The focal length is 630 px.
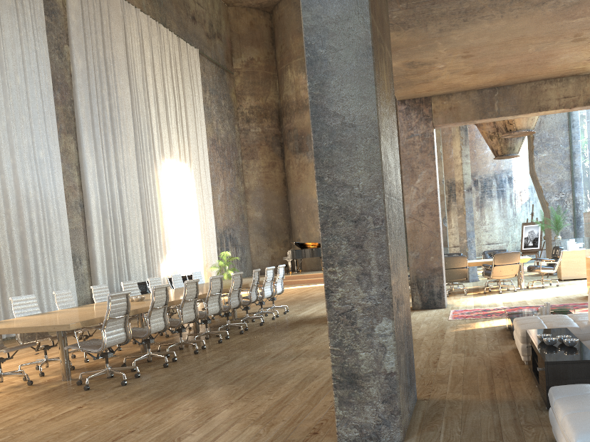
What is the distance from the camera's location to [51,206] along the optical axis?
14.2 metres

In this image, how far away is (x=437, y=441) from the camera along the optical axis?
391 centimetres

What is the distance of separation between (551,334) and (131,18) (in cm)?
1647

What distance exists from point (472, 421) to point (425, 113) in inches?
318

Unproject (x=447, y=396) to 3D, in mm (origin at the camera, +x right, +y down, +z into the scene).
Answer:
(1265, 1452, 5043)

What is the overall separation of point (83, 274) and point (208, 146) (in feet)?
31.1

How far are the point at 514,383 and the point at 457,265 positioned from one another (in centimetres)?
825

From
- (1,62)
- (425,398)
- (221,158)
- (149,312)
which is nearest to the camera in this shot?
(425,398)

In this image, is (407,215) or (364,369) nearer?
(364,369)

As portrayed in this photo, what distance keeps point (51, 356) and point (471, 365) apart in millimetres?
6490

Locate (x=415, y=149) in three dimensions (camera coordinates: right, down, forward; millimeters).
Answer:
(2191, -1284, 11584)

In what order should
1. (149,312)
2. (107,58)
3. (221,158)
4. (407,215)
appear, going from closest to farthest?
(149,312) < (407,215) < (107,58) < (221,158)

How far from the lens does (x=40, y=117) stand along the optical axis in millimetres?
14290

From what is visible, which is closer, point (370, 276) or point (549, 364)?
point (370, 276)

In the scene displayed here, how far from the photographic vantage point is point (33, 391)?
690cm

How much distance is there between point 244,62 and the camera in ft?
89.7

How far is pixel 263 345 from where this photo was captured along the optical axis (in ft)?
28.8

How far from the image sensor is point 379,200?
4.04 m

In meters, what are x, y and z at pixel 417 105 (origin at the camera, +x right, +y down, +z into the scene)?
(2.21, -2.07, 11.59)

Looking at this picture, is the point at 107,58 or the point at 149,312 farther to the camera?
the point at 107,58

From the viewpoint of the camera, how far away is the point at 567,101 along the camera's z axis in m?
10.9

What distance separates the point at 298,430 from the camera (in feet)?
14.5

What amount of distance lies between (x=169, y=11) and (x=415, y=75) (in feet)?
45.9
